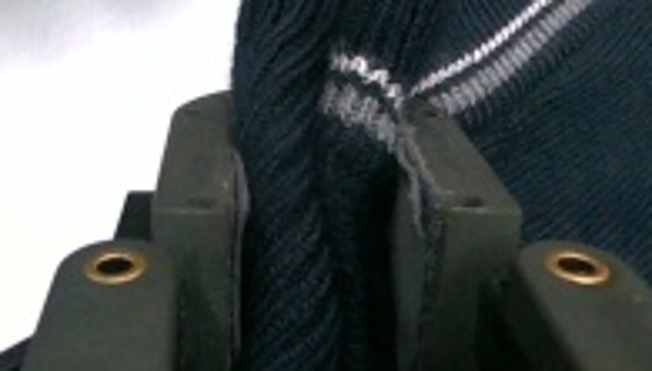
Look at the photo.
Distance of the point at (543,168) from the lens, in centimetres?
about 14.0 cm
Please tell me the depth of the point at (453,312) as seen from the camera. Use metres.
about 0.082 m
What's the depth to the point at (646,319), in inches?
about 2.7 in
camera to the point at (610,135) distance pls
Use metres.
about 0.150 m
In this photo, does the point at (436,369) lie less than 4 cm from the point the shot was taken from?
no
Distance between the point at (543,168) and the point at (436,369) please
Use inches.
about 2.6 in
